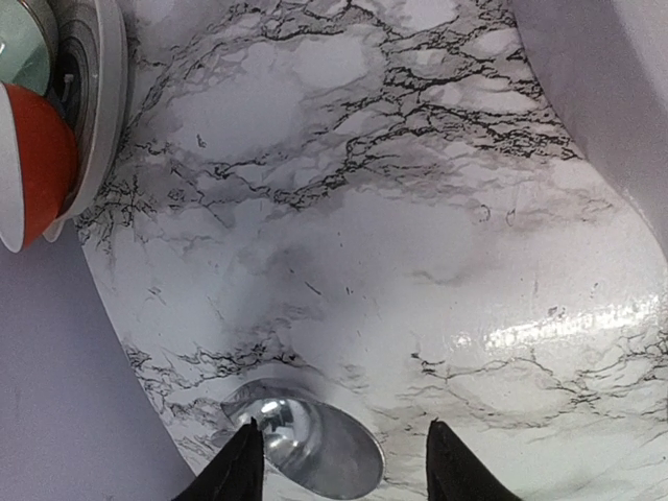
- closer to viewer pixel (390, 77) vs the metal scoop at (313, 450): pixel (390, 77)
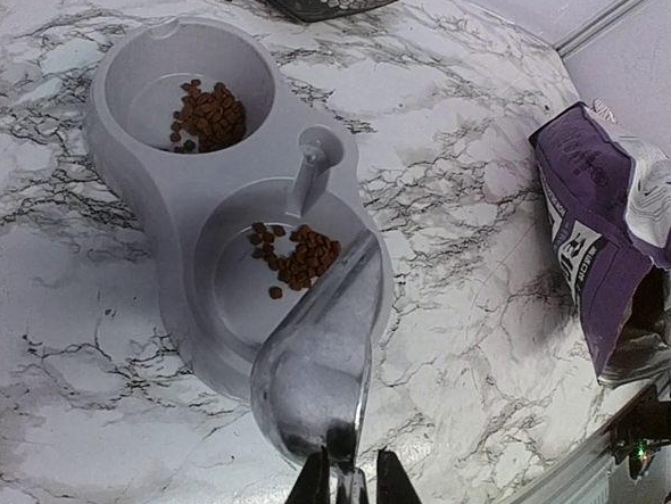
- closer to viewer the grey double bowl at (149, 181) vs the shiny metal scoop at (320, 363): shiny metal scoop
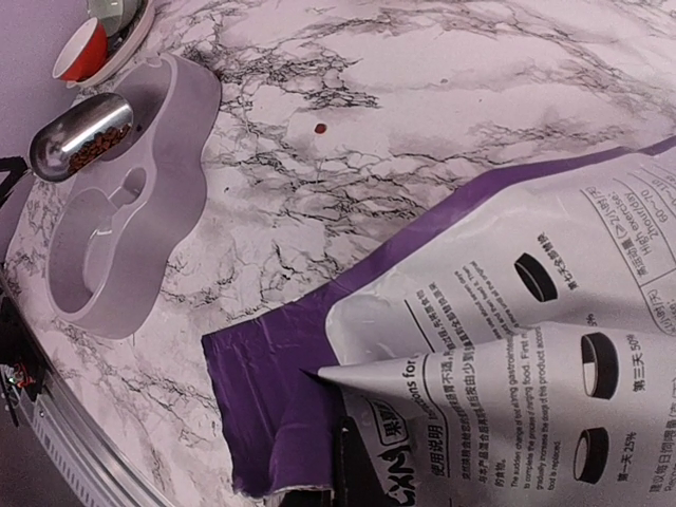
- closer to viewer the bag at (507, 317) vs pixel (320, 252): bag at (507, 317)
